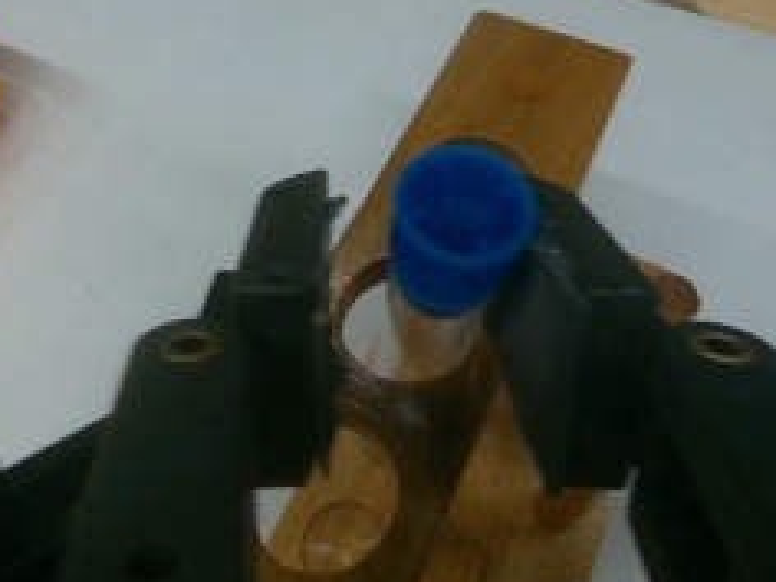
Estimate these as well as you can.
[INFO] the blue cap real width: 1.5 cm
[INFO] the blue cap range from camera: 7.6 cm
